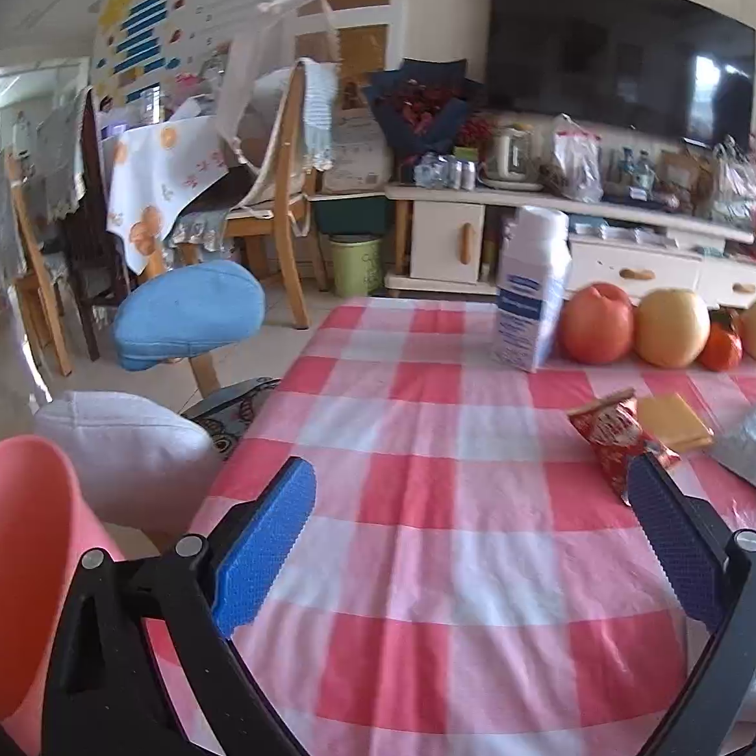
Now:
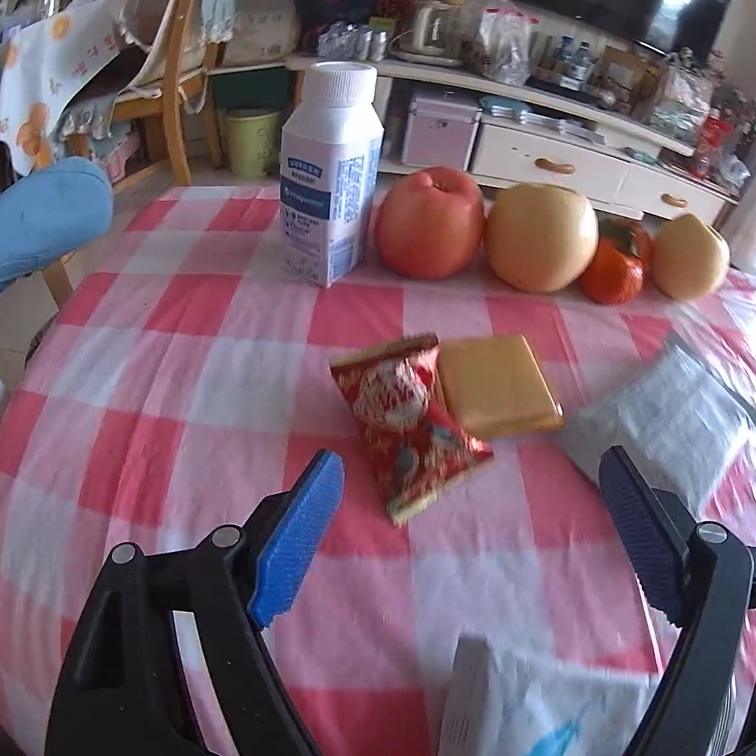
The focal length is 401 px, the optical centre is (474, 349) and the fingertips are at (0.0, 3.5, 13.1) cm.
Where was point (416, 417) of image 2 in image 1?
[635, 436]
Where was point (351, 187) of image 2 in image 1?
[555, 297]
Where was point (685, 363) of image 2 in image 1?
out of view
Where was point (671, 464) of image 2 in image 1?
out of view
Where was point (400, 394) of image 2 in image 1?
[623, 423]
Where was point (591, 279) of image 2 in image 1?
[708, 354]
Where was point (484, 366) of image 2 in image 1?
[660, 411]
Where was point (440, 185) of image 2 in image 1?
[606, 295]
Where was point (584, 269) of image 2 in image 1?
[703, 347]
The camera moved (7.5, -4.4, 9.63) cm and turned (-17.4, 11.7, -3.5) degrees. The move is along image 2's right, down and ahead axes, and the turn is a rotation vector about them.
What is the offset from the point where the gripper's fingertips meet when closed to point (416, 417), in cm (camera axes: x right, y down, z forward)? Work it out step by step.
Match in image 1: (635, 436)
Lens distortion: too large to triangulate
Depth: about 16.5 cm
Right of the camera = (x - centre x) * depth / focal length = (416 - 474) * 16.5 / 401 = -2.4 cm
Down from the camera = (y - centre y) * depth / focal length = (417 - 349) * 16.5 / 401 = 2.8 cm
Offset = (right, down, depth) - fingertips = (-2.4, 2.8, 16.5) - (0.0, 3.5, 13.1) = (-2.4, -0.7, 3.4) cm
Is that point where the fingertips would close? no
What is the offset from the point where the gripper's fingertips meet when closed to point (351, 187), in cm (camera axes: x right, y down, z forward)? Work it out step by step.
Match in image 1: (555, 297)
Lens distortion: too large to triangulate
Depth: about 20.2 cm
Right of the camera: about -6.9 cm
Down from the camera: about -9.0 cm
Offset = (right, down, depth) - fingertips = (-6.9, -9.0, 20.2) - (0.0, 3.5, 13.1) = (-6.9, -12.5, 7.1) cm
Is that point where the fingertips would close? no
